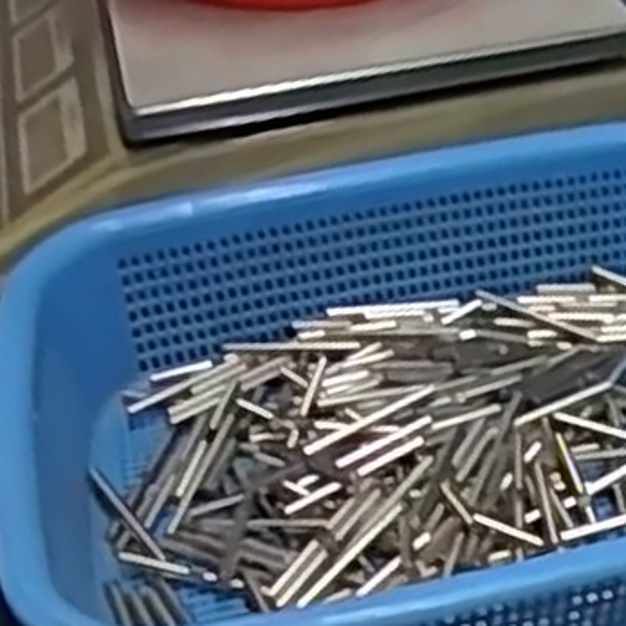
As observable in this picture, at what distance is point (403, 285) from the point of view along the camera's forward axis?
52.9cm

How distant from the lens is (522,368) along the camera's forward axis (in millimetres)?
489

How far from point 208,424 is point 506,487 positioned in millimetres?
114

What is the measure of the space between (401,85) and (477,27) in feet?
0.13

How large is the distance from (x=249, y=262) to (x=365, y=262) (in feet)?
0.15

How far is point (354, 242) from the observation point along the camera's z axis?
512mm

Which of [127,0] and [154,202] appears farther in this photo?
[127,0]

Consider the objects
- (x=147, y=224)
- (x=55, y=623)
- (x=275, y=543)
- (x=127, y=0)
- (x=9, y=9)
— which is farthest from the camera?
(x=9, y=9)

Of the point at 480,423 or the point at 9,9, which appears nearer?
the point at 480,423

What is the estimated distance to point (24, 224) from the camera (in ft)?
1.61

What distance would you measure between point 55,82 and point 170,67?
3.31 inches

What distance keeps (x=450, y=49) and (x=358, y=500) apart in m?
0.17

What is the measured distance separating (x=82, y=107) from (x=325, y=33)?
0.347ft

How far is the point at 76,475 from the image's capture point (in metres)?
0.47

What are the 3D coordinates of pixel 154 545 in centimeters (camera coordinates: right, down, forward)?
(-5.3, 7.8, 44.8)

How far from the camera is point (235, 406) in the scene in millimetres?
490

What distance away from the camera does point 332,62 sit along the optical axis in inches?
19.17

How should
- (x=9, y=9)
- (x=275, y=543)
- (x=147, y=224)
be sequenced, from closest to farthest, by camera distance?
(x=275, y=543)
(x=147, y=224)
(x=9, y=9)

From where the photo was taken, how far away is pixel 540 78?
501 mm

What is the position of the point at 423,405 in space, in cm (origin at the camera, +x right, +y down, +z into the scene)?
(4.0, 3.4, 47.5)

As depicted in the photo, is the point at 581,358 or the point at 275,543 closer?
the point at 275,543

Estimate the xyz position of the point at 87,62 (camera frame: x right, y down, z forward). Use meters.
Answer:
(-0.094, -0.106, 0.551)

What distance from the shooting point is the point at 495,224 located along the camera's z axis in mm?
519
